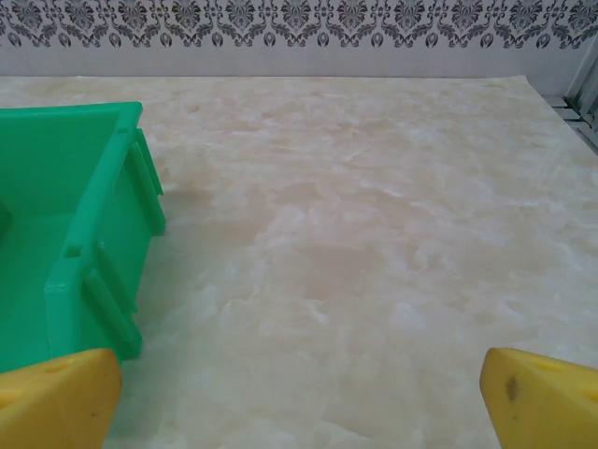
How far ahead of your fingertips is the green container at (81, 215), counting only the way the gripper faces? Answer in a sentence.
The approach depth from the fingertips to the green container is about 71 mm.
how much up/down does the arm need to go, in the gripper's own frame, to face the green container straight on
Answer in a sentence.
In the gripper frame, the vertical correction needed to align with the green container is 11 mm up.
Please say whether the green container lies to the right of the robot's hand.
No
